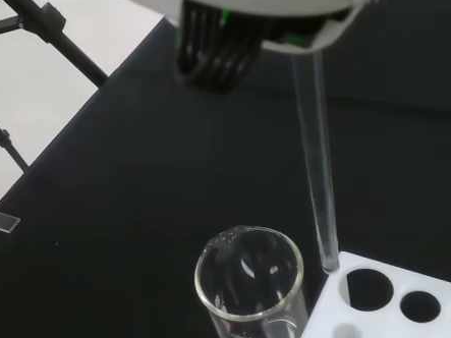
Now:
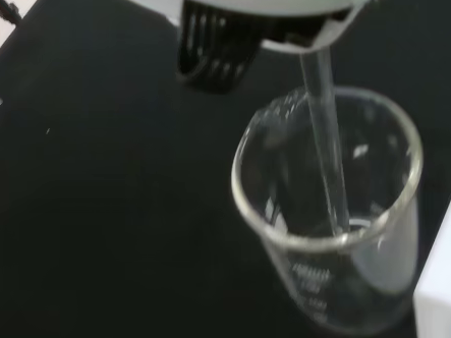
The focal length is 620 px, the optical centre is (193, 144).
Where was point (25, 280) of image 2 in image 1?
out of view
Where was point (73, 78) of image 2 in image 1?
[77, 205]
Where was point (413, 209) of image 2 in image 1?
[300, 301]
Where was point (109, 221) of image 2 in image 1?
[102, 312]
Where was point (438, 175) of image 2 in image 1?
hidden
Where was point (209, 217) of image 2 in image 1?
[175, 311]
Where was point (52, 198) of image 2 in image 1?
[59, 294]
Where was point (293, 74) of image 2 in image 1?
[237, 212]
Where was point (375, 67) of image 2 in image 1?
[292, 211]
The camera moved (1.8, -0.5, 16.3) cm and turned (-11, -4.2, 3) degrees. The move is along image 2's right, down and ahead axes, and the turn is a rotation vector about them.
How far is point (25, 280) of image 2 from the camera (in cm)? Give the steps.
Match in image 1: out of view, so can't triangulate
Depth: about 35.8 cm
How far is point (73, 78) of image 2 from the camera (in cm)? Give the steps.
Match in image 1: (77, 205)
Lens distortion: small
Corrected for the turn = (77, 205) rotated by (11, 4.2, -3) degrees = (124, 90)
Disparity in x = 124 - 73 = 51 px
Pixels from centre = 124 - 193 = -69 px
Depth = (focal length * move right - pixels from centre * move ahead) / disparity = (620 * 1.8 - (-69) * 16.3) / 51 = (1116 - (-1124.7)) / 51 = 2240.7 / 51 = 43.9 cm
